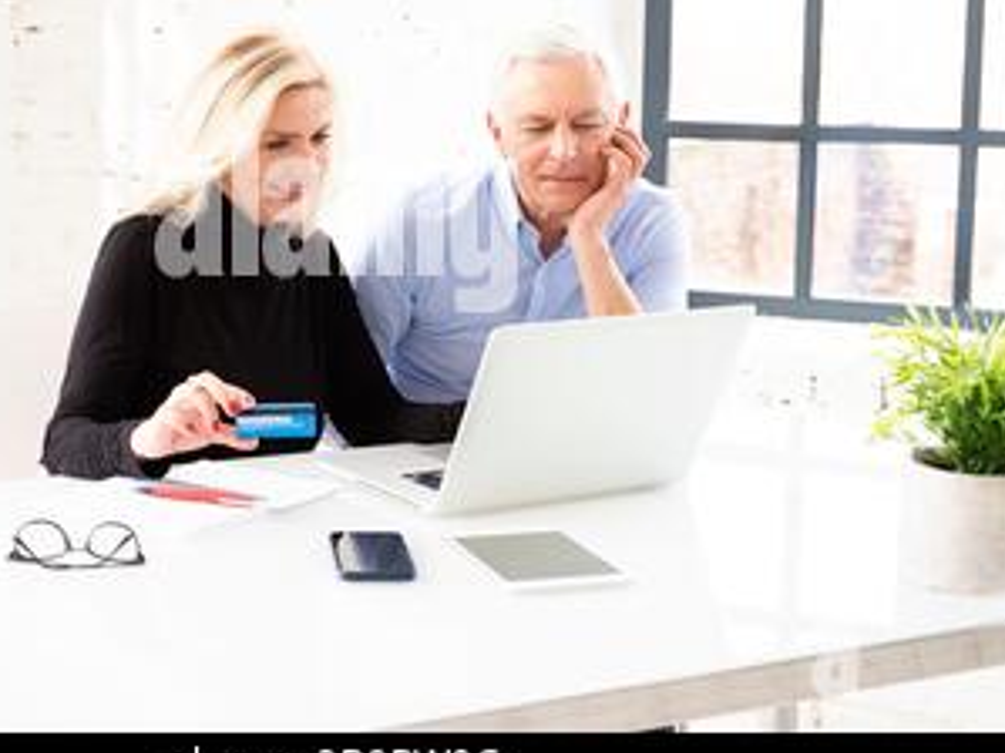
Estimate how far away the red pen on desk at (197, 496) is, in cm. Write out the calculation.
Edge pixels: (139, 488), (256, 501)
Physical size parallel to the image plane ≈ 13.6 cm
Apparent size = √((256 - 139)² + (501 - 488)²) = 118 px
Focal length ≈ 1530 px
Distance = focal length · physical size / apparent size = 1530 · 13.6 / 118 = 176.3 cm
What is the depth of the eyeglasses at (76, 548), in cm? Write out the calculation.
Edge pixels: (10, 542), (143, 547)
Physical size parallel to the image plane ≈ 13.7 cm
Apparent size = √((143 - 10)² + (547 - 542)²) = 133 px
Distance = focal length · physical size / apparent size = 1530 · 13.7 / 133 = 157.6 cm
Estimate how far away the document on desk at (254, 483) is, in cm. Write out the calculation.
Edge pixels: (169, 479), (335, 479)
Physical size parallel to the image plane ≈ 20.0 cm
Apparent size = 335 - 169 = 166 px
Distance = focal length · physical size / apparent size = 1530 · 20.0 / 166 = 184.3 cm
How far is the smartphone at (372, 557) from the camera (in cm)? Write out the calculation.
Edge pixels: (332, 558), (412, 558)
Physical size parallel to the image plane ≈ 8.1 cm
Apparent size = 412 - 332 = 80 px
Distance = focal length · physical size / apparent size = 1530 · 8.1 / 80 = 154.9 cm
